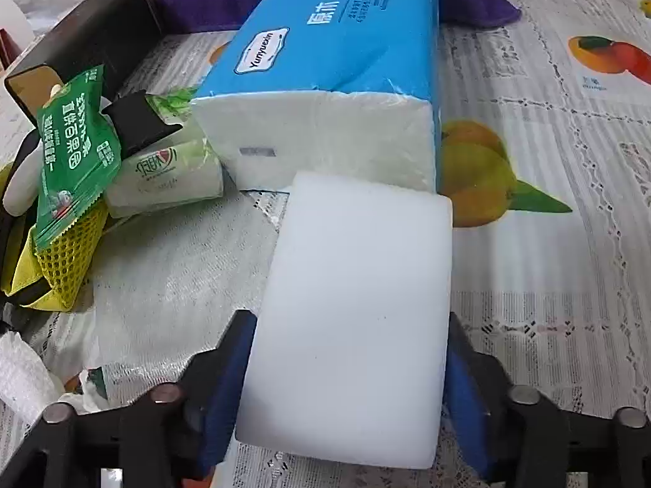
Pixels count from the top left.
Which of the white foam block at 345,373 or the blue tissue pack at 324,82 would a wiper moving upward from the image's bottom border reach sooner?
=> The white foam block.
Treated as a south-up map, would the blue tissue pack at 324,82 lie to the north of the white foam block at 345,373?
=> No.
